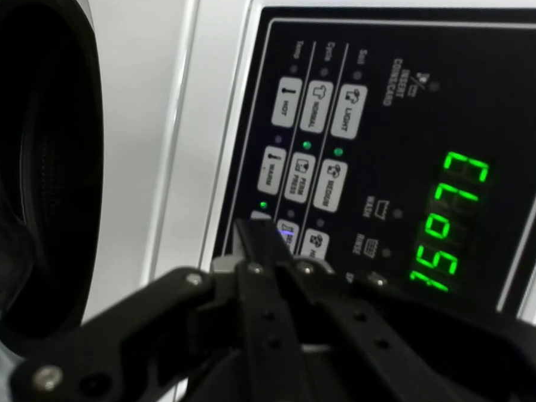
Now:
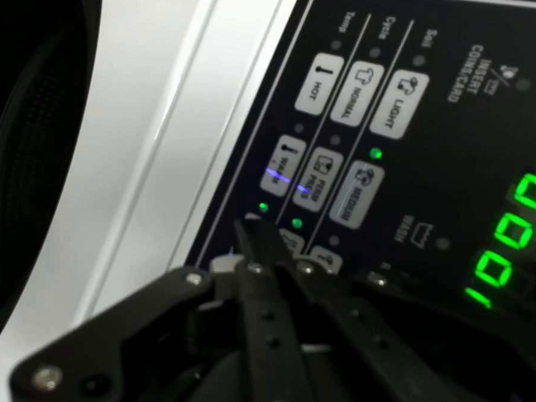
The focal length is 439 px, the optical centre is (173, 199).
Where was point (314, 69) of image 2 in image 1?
[281, 90]
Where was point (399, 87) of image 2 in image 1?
[347, 97]
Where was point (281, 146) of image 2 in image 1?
[267, 155]
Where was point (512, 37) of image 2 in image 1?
[421, 50]
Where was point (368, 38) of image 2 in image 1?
[317, 61]
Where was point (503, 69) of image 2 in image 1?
[419, 75]
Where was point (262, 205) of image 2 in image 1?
[262, 203]
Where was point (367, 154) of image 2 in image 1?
[332, 153]
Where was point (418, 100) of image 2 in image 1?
[362, 106]
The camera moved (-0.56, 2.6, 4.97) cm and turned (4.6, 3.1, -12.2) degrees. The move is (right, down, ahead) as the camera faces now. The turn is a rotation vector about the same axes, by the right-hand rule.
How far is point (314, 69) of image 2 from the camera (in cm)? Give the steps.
Match in image 1: (281, 90)
Lens distortion: small
With the camera's turn undone = (281, 90) rotated by (-4.6, -3.1, 12.2) degrees = (271, 150)
Shift in y = 150 - 69 = 81 px
Pixels from centre = 150 - 199 = -49 px
Depth = (focal length * move down - pixels from centre * move ahead) / shift = (439 * 2.6 - (-49) * 4.97) / 81 = (1141.4 - (-243.53)) / 81 = 1384.93 / 81 = 17.1 cm
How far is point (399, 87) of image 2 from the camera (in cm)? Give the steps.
Match in image 1: (347, 97)
Lens distortion: small
With the camera's turn undone = (347, 97) rotated by (-4.6, -3.1, 12.2) degrees = (332, 170)
Shift in y = 170 - 87 = 83 px
Pixels from centre = 170 - 199 = -29 px
Depth = (focal length * move down - pixels from centre * move ahead) / shift = (439 * 2.6 - (-29) * 4.97) / 83 = (1141.4 - (-144.13)) / 83 = 1285.53 / 83 = 15.5 cm
